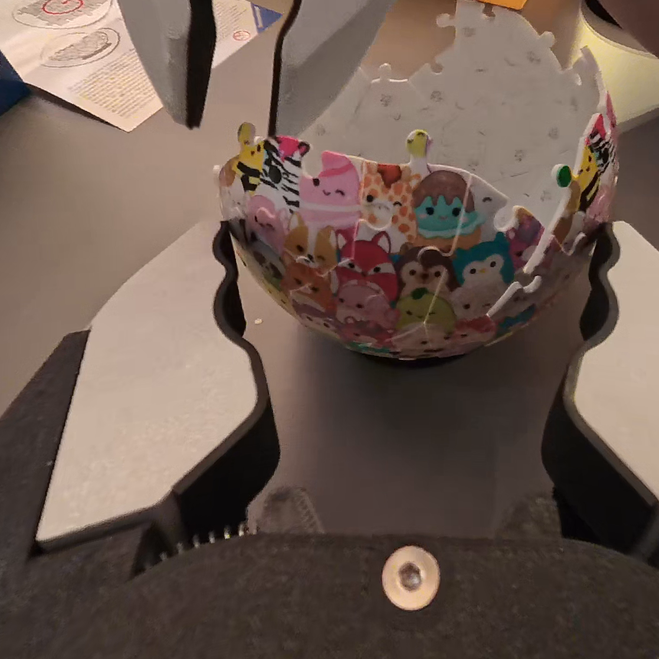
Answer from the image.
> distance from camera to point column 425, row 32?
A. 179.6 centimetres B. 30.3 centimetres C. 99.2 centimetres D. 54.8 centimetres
B.
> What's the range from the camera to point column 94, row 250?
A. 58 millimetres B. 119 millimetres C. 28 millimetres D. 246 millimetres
D.
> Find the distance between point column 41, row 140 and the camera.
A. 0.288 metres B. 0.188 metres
A.
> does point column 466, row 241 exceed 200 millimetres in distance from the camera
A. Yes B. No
B.
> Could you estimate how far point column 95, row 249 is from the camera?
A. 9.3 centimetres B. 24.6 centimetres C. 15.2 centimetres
B.
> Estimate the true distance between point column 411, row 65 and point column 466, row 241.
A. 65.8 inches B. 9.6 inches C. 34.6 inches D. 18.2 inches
B.
